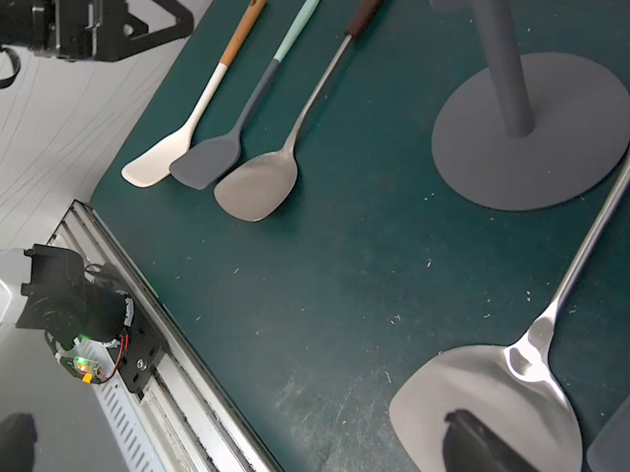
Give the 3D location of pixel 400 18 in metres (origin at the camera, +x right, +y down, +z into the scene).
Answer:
(0.096, -0.239, 0.499)

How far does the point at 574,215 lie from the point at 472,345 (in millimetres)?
116

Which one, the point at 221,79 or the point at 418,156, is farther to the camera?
the point at 221,79

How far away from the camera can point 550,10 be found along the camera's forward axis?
41.6 centimetres

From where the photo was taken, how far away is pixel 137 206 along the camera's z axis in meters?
0.622

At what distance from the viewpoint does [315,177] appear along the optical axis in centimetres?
47.6

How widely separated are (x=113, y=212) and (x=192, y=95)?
228mm

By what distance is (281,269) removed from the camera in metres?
0.454

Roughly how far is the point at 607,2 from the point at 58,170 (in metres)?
0.760

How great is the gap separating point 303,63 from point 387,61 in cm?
12.1

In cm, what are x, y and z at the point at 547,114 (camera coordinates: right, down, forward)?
(18.6, -9.6, 38.3)

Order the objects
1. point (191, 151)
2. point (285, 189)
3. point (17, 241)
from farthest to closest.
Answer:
1. point (17, 241)
2. point (191, 151)
3. point (285, 189)

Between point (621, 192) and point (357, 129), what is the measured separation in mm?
228

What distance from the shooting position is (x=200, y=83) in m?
0.656

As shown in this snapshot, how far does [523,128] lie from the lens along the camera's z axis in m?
0.374

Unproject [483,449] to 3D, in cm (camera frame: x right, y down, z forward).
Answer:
(3.1, 3.8, 9.3)

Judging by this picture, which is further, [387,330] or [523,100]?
[387,330]

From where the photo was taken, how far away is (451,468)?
10.6 centimetres

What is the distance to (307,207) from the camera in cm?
46.8

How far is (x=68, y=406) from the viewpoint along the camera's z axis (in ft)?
1.753

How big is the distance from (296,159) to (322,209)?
7.8 centimetres

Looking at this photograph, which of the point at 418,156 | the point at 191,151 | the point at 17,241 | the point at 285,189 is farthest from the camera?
the point at 17,241

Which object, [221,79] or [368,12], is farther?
[221,79]
